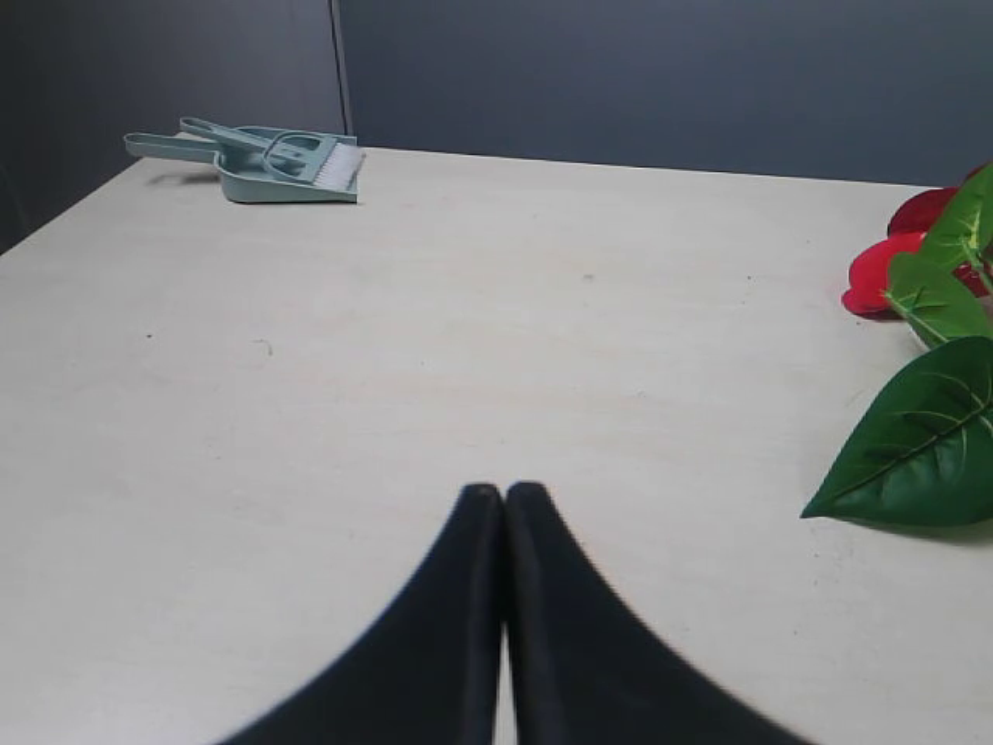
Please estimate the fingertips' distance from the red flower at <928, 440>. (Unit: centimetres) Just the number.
29
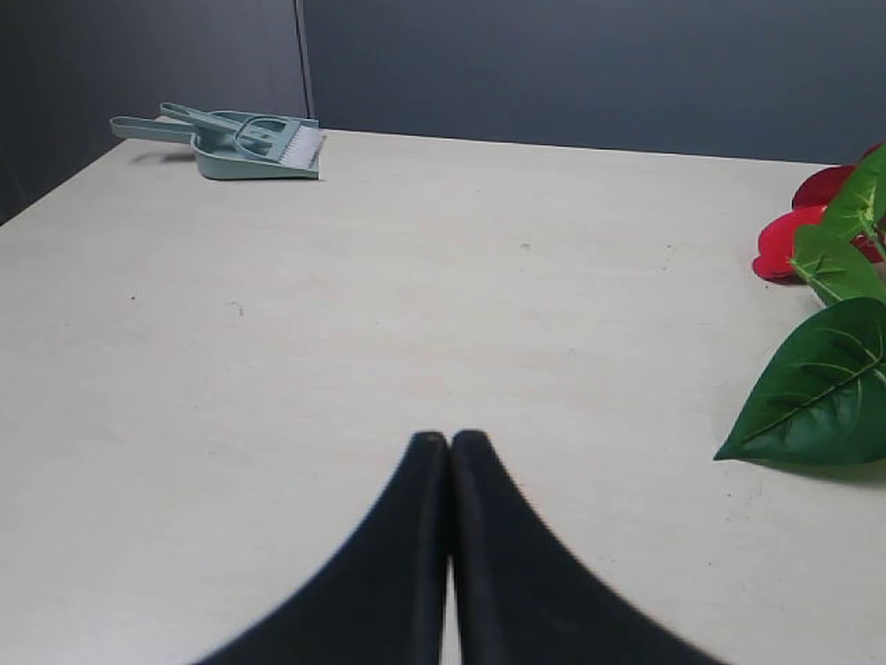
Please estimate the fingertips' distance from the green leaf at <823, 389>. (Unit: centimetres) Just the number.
28
